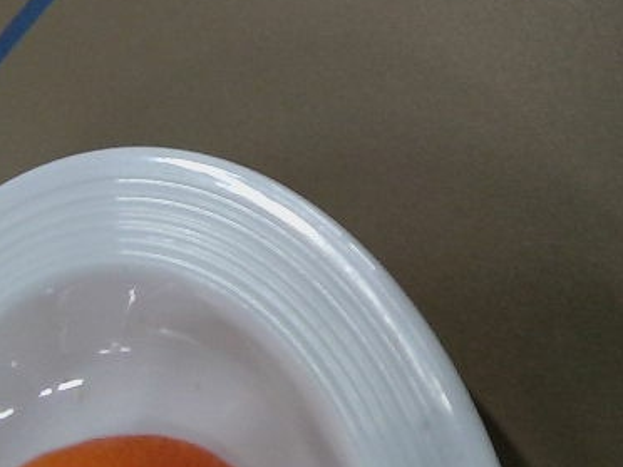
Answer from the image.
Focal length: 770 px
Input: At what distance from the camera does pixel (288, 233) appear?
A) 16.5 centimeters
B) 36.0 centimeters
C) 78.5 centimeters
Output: A
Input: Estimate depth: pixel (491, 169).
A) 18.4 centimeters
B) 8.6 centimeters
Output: A
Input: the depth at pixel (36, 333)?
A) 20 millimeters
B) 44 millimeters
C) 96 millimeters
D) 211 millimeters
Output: D
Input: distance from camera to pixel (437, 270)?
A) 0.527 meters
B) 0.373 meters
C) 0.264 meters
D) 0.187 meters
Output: D
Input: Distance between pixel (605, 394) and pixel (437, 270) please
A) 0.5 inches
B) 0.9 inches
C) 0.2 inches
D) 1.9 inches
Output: D
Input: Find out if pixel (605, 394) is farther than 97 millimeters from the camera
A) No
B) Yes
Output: B
